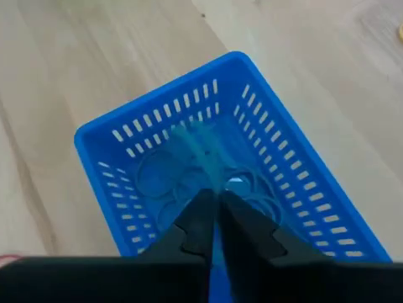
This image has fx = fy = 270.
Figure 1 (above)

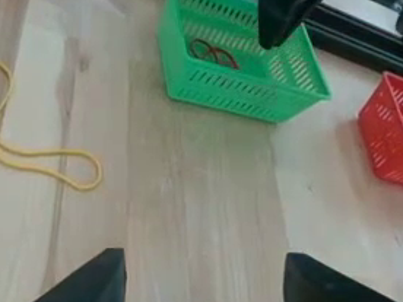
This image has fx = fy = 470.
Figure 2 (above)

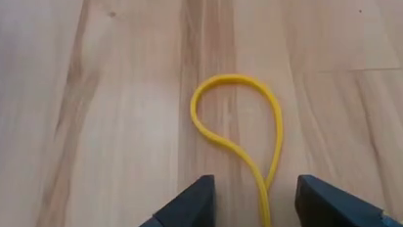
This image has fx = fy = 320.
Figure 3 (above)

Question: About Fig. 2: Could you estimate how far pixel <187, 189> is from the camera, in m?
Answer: 0.370 m

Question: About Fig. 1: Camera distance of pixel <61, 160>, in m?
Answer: 0.205 m

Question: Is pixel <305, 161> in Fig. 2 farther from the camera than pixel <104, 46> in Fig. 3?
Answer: yes

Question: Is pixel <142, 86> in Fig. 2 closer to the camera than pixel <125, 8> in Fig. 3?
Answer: no

